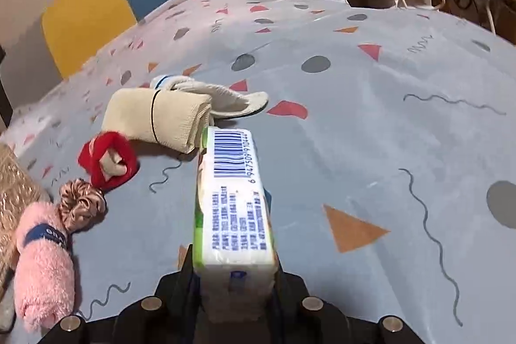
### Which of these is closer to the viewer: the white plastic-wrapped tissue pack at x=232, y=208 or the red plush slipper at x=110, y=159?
The white plastic-wrapped tissue pack.

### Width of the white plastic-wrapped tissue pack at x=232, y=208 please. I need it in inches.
0.9 inches.

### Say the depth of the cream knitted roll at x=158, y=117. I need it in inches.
8.1 inches.

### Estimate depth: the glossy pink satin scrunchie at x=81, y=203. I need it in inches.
8.0 inches.

